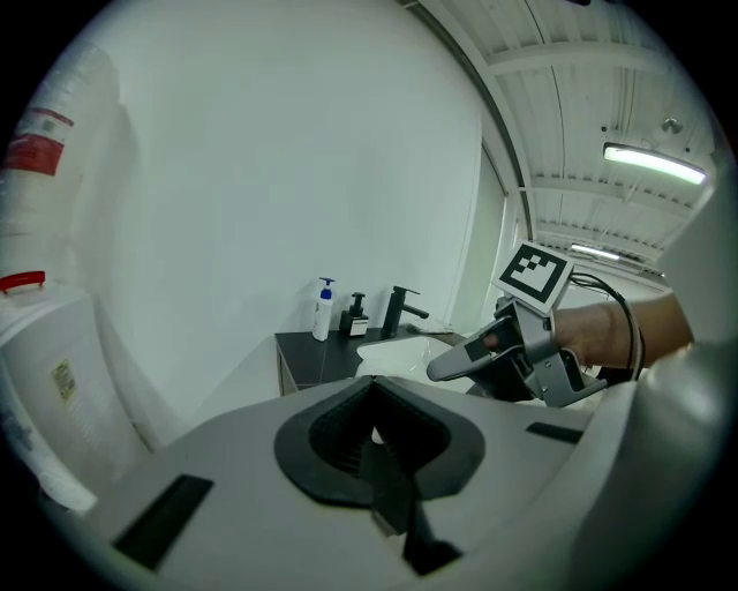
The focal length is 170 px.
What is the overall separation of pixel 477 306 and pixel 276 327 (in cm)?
230.7

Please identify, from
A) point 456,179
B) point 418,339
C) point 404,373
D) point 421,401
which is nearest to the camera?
point 421,401

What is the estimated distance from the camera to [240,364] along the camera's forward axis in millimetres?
404

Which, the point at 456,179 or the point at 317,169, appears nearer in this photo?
the point at 317,169

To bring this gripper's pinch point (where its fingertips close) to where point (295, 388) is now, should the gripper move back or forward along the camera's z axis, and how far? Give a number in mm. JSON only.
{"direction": "forward", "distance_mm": 164}

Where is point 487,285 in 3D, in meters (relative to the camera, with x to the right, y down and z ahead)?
(1.617, -0.103, 2.121)

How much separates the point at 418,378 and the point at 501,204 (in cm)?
263.1

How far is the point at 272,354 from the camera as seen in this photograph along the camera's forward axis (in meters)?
0.458

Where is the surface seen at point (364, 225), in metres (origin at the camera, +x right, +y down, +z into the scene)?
(-0.015, -0.221, 0.545)

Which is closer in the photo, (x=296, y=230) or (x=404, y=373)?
(x=296, y=230)

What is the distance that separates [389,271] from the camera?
660mm

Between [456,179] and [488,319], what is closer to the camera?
[456,179]

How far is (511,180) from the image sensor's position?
1.771 metres

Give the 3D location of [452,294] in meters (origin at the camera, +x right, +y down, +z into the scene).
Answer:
(0.535, 0.011, 1.056)

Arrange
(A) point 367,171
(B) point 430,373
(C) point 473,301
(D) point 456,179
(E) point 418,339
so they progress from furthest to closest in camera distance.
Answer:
(C) point 473,301, (D) point 456,179, (E) point 418,339, (A) point 367,171, (B) point 430,373

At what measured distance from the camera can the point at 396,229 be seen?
629mm

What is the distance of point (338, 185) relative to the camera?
1.497 ft

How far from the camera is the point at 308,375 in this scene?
312 mm

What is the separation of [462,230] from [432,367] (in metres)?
1.048

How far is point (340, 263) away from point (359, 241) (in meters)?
0.096

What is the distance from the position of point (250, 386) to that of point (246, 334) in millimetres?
179

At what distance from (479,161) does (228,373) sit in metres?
1.762

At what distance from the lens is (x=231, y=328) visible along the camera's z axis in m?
0.375

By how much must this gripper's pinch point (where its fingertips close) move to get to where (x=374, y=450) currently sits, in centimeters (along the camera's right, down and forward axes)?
(-0.2, 15.8, 7.5)

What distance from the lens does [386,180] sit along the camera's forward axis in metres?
0.549

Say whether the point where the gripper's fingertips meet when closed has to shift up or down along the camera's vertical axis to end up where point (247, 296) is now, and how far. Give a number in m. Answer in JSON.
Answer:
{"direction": "up", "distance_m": 0.046}

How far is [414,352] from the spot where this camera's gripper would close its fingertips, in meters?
0.620
